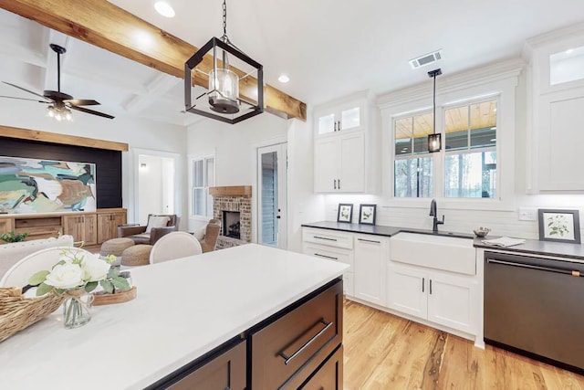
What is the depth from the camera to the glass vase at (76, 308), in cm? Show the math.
Edge pixels: (78, 288), (78, 327)
Physical span across the line of sight ≈ 13.2 cm
Apparent span = 327 − 288 = 39 px
Focal length ≈ 240 px
Depth = focal length × physical span ÷ apparent span = 240 × 13.2 ÷ 39 = 81.2 cm
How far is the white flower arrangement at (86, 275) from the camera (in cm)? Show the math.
Edge pixels: (28, 282), (127, 277)
Physical span across the line of sight ≈ 32.9 cm
Apparent span = √((127 − 28)² + (282 − 277)²) = 99 px
Depth = focal length × physical span ÷ apparent span = 240 × 32.9 ÷ 99 = 79.8 cm
